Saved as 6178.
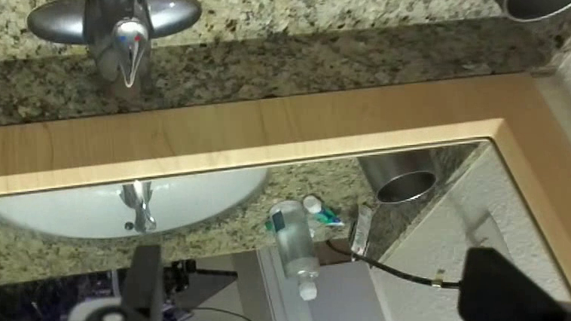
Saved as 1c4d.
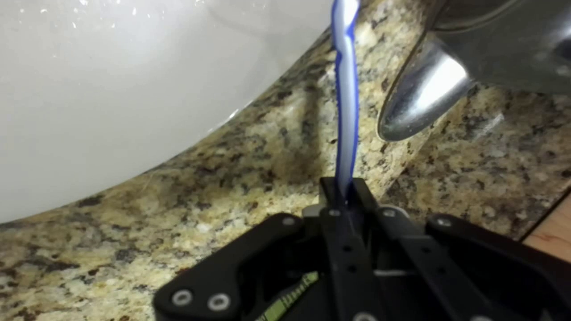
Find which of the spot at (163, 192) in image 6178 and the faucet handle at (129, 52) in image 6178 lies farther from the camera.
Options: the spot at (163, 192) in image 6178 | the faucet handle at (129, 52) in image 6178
the spot at (163, 192) in image 6178
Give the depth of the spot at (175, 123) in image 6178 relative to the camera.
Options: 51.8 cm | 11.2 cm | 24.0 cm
51.8 cm
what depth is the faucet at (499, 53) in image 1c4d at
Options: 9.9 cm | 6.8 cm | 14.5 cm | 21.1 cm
14.5 cm
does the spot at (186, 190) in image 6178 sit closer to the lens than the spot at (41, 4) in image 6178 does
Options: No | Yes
No
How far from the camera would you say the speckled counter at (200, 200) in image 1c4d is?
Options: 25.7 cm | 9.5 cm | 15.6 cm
15.6 cm
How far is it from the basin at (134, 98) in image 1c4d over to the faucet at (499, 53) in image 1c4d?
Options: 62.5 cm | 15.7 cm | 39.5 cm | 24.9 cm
15.7 cm
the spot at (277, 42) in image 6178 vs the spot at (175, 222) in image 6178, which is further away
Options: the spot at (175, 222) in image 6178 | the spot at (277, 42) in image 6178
the spot at (175, 222) in image 6178
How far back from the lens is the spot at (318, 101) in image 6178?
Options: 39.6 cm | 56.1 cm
56.1 cm
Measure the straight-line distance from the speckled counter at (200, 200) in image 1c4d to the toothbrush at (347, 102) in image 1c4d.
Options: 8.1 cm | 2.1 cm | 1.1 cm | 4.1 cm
8.1 cm
